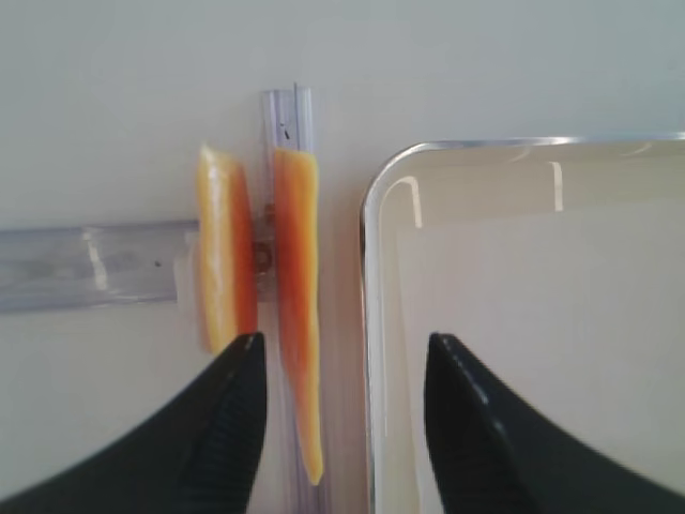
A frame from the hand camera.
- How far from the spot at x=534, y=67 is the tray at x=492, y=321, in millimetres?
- Around 112 mm, point to point.
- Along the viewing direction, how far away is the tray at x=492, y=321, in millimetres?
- About 241 mm.
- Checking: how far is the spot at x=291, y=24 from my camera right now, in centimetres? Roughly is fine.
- I'd estimate 21 cm.
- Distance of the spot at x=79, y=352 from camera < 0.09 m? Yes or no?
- No.
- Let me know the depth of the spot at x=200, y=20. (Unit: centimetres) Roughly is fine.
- 20 cm from the camera.
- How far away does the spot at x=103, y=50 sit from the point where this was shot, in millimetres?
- About 203 mm.
